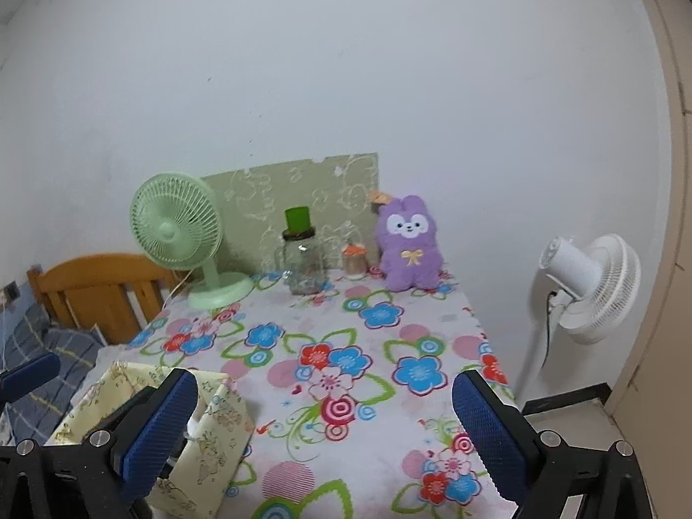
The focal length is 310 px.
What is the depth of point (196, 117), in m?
0.665
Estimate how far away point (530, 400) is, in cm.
96.4
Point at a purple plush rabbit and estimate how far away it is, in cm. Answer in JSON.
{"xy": [408, 252], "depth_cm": 62.6}
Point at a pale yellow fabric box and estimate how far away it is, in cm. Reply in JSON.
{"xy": [207, 462], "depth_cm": 24.5}
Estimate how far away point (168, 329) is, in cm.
61.9
